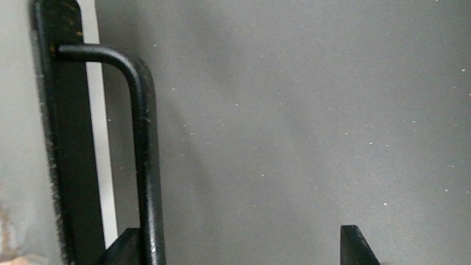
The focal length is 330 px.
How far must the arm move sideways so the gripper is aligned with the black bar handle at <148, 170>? My estimate is 37 millimetres to the left.
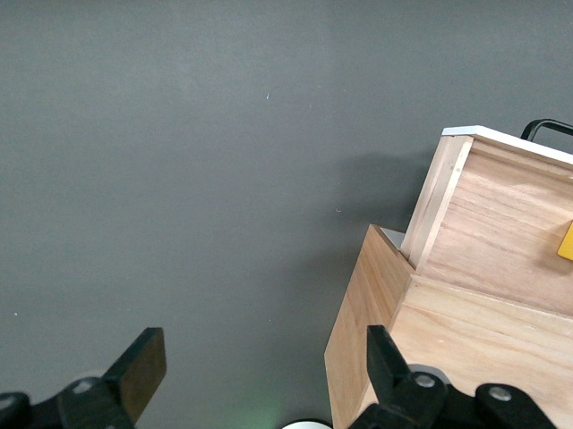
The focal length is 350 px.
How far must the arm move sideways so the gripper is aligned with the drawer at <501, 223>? My estimate is 280 millimetres to the right.
